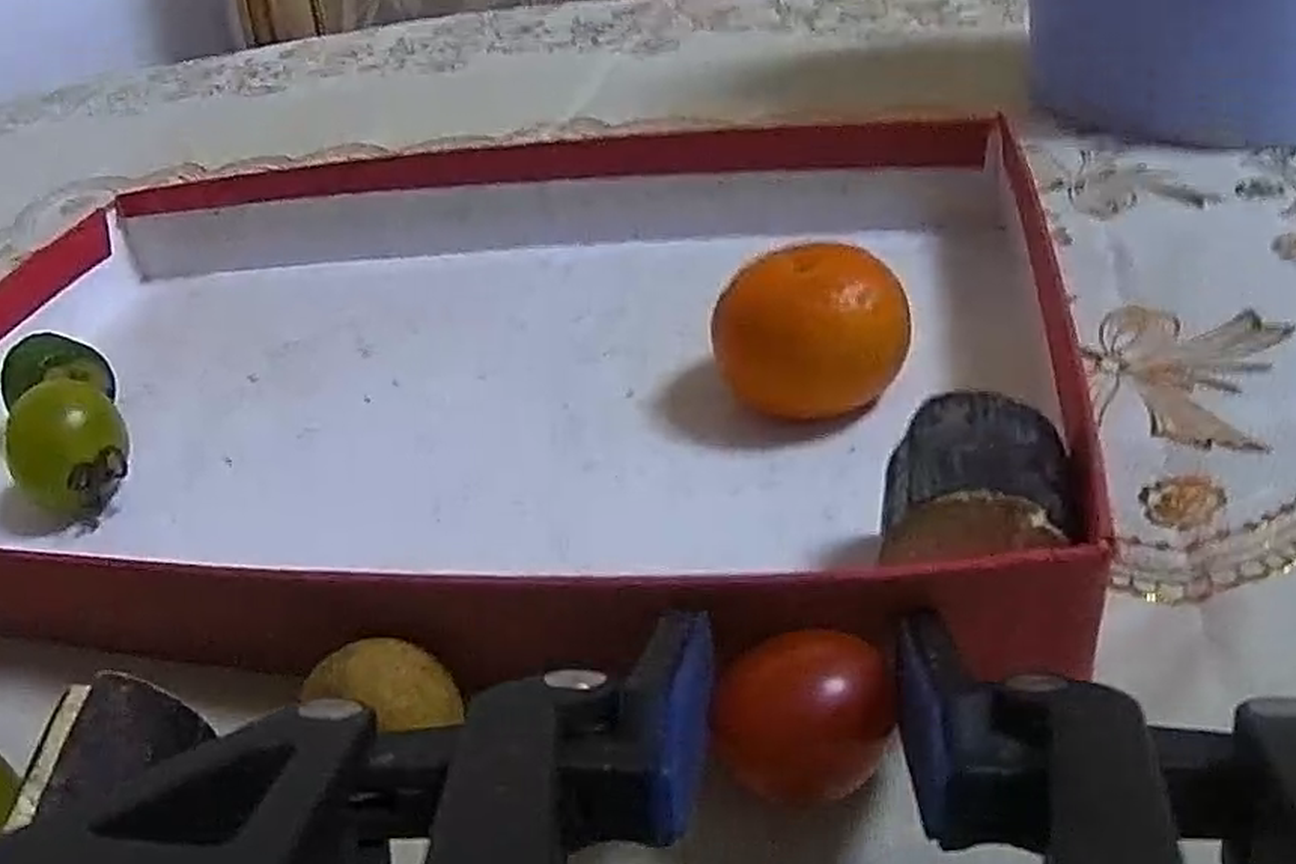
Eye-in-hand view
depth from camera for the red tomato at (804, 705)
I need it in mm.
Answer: 132 millimetres
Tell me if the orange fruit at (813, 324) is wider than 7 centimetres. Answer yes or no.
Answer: no
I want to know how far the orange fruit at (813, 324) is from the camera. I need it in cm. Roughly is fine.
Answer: 24 centimetres
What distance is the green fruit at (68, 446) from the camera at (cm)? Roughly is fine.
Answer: 23 centimetres
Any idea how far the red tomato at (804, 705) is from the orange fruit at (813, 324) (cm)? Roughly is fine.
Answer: 12 centimetres
